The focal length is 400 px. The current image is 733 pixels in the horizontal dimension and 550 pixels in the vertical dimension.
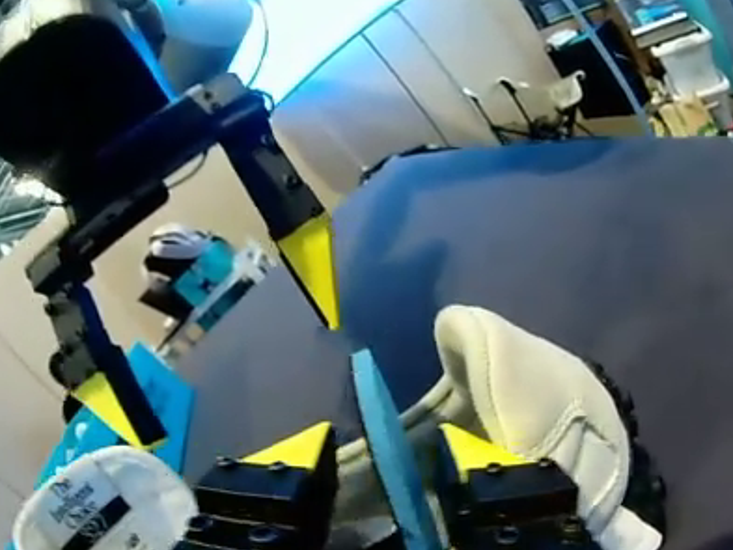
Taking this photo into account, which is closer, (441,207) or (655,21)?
(441,207)

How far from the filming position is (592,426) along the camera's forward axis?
92 millimetres

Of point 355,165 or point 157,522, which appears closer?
point 157,522

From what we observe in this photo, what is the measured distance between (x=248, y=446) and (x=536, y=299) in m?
0.315

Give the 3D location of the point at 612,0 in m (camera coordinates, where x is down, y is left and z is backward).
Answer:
(-1.623, -1.413, -1.554)

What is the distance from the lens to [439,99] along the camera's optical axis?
2.082 meters

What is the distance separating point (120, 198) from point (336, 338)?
12.42 inches

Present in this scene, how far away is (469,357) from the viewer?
0.325 feet

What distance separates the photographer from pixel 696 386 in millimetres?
132

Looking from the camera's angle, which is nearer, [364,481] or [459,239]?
[364,481]

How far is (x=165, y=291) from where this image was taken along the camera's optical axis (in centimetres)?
177.2

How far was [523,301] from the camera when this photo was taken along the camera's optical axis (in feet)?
0.894

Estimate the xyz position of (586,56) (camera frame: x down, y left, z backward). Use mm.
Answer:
(-1274, -1255, -1770)

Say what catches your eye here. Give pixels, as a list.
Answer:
- insole (388,455)

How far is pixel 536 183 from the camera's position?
389 millimetres

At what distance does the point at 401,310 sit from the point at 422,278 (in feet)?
0.145

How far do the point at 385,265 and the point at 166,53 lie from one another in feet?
1.148

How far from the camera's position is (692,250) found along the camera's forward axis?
7.26 inches
